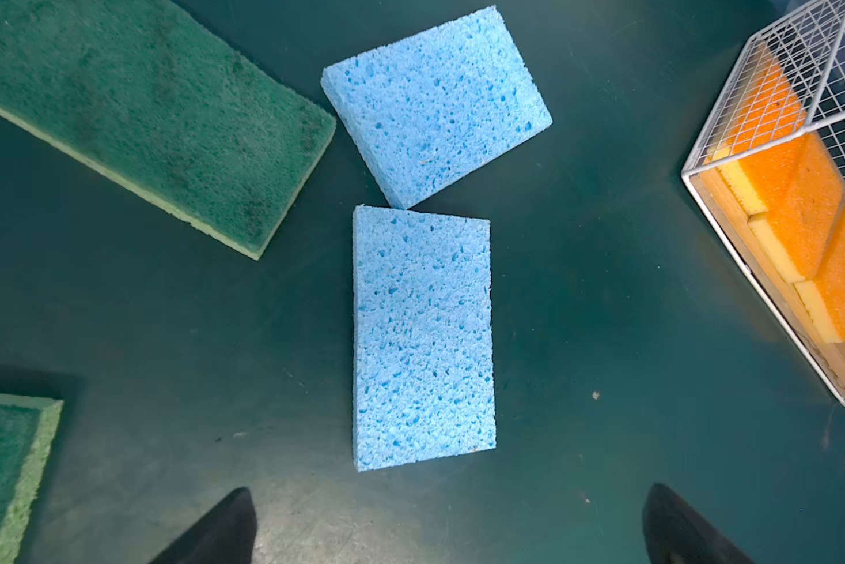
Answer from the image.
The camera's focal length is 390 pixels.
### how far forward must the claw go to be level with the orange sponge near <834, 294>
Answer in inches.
About 9 inches, forward only.

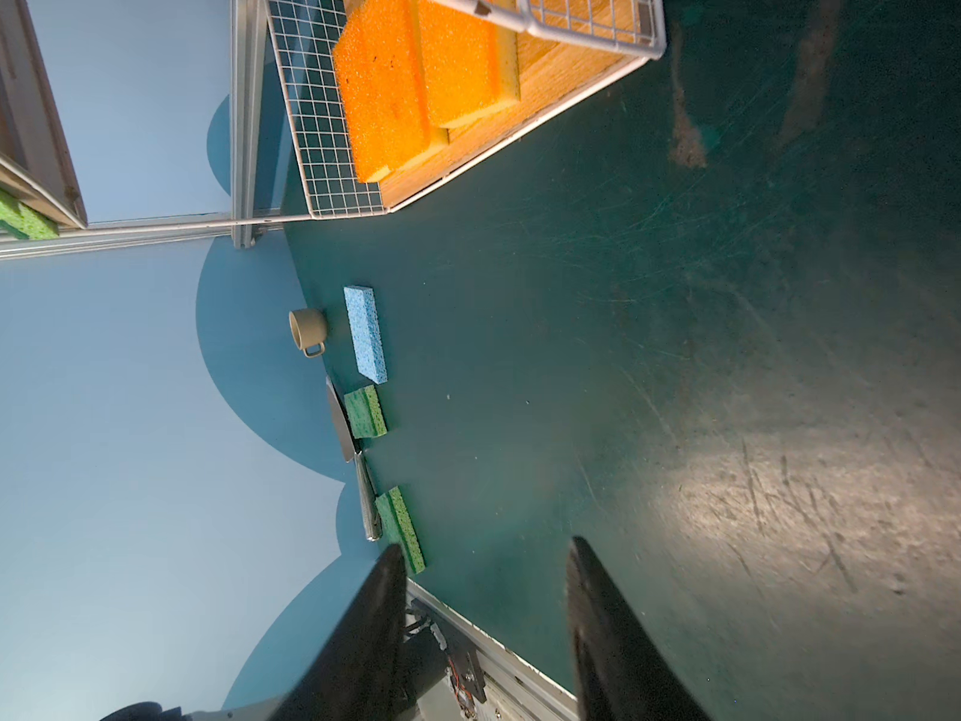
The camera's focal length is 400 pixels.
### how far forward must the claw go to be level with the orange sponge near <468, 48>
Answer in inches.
About 8 inches, forward only.

